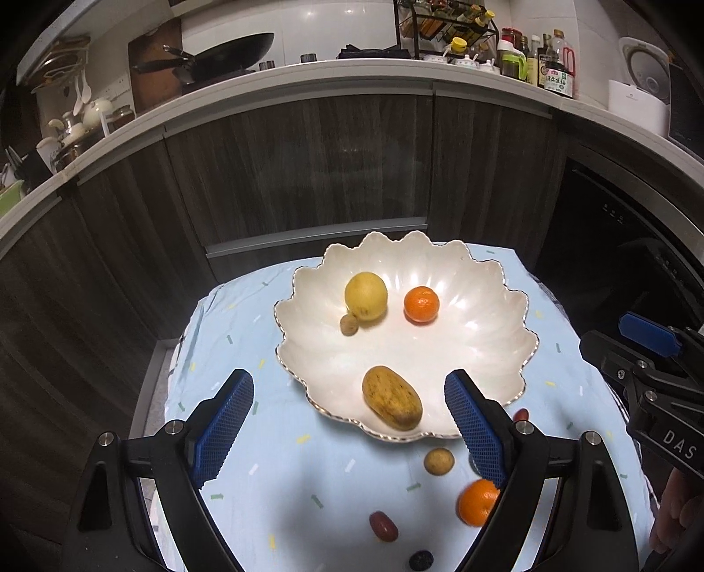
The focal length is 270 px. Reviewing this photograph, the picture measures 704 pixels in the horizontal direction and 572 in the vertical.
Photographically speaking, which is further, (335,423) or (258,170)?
(258,170)

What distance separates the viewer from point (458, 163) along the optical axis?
53.7 cm

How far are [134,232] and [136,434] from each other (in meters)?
0.636

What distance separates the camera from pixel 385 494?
0.198 m

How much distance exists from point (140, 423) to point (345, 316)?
2.835 feet

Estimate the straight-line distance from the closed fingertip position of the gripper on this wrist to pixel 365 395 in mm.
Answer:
122

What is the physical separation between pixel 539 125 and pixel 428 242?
525 millimetres

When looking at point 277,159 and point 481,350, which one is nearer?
point 481,350

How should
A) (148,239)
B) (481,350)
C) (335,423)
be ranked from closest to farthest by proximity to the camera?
(335,423)
(481,350)
(148,239)

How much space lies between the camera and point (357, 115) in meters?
0.455

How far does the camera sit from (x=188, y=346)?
31.7cm

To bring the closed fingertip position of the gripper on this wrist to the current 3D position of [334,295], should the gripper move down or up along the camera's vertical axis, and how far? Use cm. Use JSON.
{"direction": "up", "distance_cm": 4.0}

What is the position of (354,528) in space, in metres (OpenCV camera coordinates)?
(0.005, 0.201, 0.174)

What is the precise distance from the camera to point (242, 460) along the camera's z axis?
0.728 feet

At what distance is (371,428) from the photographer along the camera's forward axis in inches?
7.74

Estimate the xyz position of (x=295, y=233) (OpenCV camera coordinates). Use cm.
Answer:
(-12.8, -16.0, 63.2)

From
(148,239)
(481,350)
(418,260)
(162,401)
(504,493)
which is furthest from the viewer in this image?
(162,401)

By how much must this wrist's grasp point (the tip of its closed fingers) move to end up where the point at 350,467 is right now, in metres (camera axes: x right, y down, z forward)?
(0.001, 0.123, 0.090)

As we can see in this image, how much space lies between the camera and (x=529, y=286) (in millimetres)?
355

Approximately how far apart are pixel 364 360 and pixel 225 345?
184 millimetres

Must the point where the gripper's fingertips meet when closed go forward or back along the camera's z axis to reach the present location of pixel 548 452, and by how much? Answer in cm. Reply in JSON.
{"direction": "back", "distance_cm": 7.8}

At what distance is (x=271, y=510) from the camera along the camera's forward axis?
187mm

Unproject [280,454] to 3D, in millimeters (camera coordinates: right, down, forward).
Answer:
(-67, 153, 229)

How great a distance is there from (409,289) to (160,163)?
59.5 centimetres

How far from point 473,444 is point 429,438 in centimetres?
18.2

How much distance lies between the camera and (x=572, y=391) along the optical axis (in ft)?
0.757

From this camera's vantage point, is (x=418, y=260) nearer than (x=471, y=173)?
Yes
